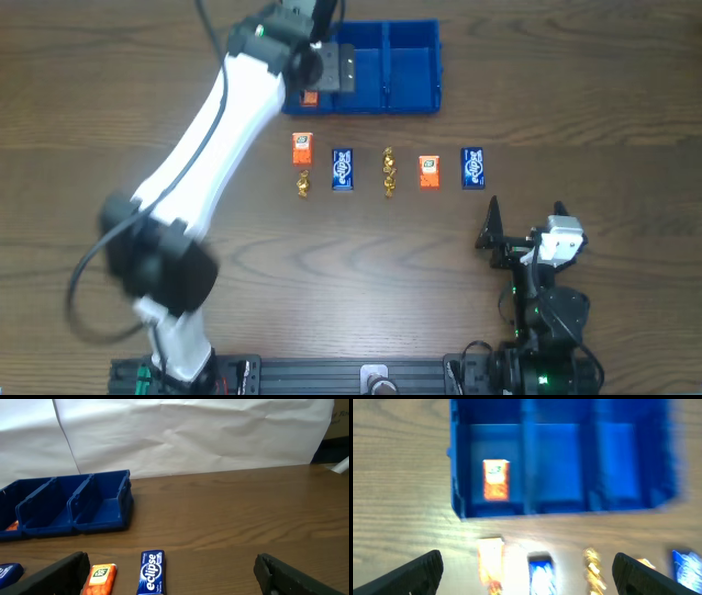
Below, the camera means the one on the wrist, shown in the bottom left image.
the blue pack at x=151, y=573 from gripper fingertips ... 18.0 cm
